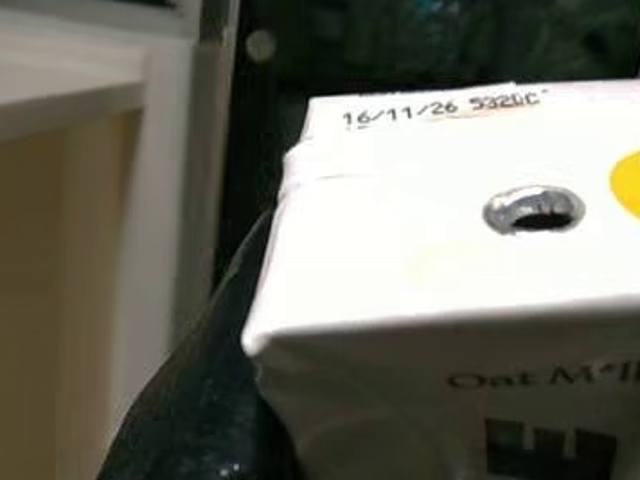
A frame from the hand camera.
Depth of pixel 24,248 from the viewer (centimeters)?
87.8 cm
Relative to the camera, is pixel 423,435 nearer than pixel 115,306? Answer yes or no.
yes
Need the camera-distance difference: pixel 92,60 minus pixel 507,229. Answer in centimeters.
86.2 cm
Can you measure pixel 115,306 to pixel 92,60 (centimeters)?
32.6 cm
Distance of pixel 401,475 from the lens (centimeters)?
6.4 cm
